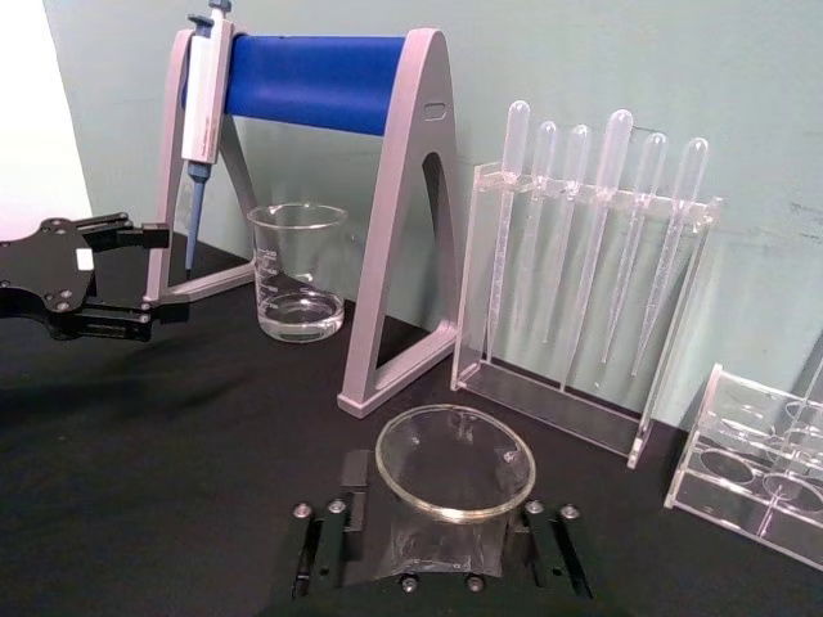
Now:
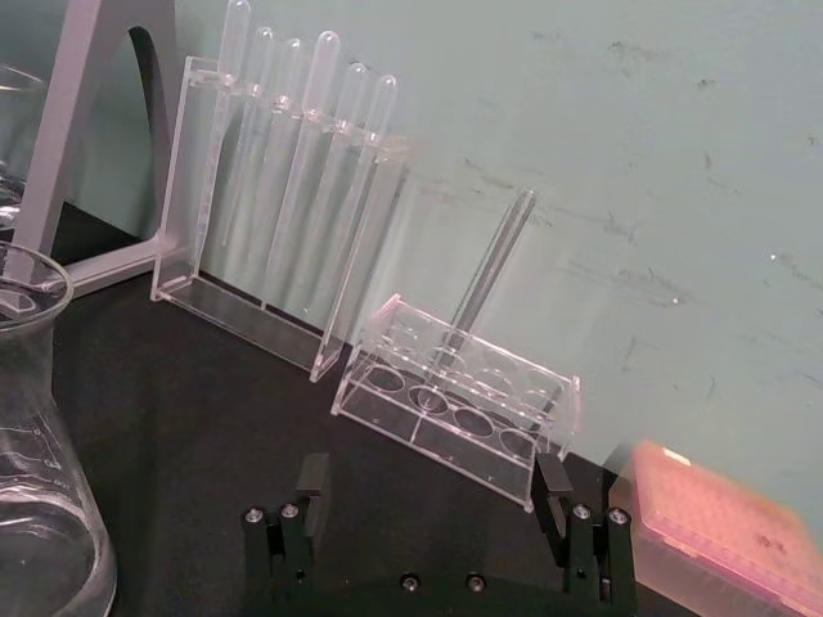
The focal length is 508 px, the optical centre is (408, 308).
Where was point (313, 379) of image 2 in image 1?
[631, 465]
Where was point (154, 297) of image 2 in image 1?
[454, 387]
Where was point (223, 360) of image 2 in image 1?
[536, 449]
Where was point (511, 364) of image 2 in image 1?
out of view
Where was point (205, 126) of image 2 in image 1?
[489, 223]
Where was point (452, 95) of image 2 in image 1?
[764, 137]
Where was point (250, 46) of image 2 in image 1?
[532, 143]
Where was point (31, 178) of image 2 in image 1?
[362, 300]
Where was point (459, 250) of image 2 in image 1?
[794, 306]
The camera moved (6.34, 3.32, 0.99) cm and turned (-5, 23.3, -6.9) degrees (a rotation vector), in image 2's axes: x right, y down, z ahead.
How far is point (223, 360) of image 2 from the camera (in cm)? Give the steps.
Same point in image 1: (536, 449)
Lens distortion: small
Without the rotation = (536, 449) rotated by (5, -23.3, 6.9) degrees = (311, 402)
Shift in x = 311 - 223 = 88 px
Pixels from centre = 311 - 408 = -97 px
Depth = (focal length × move right - pixels from centre × move ahead) / shift = (508 × 6.34 - (-97) × 0.99) / 88 = (3220.72 - (-96.03)) / 88 = 3316.75 / 88 = 37.7 cm
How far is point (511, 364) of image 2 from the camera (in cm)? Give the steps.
Same point in image 1: out of view, so can't triangulate
Depth ≈ 40.6 cm
